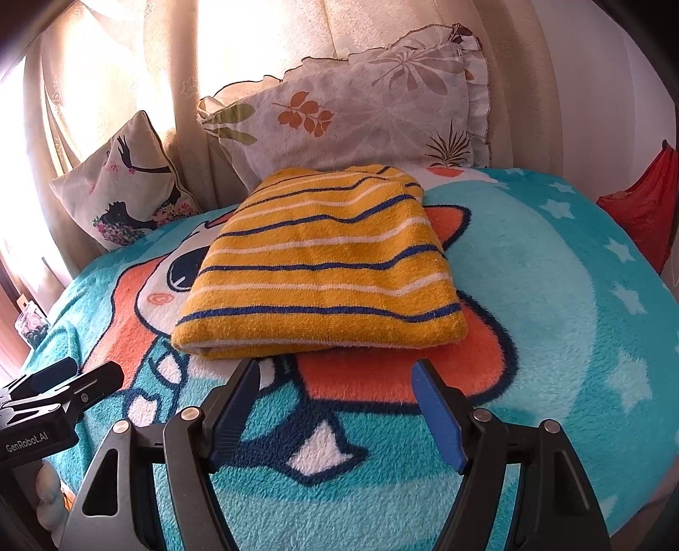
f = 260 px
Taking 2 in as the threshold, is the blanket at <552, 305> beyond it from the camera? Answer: Yes
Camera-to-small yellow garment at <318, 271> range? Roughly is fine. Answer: Relative to the camera, the small yellow garment at <318, 271> sits at a depth of 7 in.
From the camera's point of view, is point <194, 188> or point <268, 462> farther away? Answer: Between point <268, 462> and point <194, 188>, the more distant from the lens is point <194, 188>.
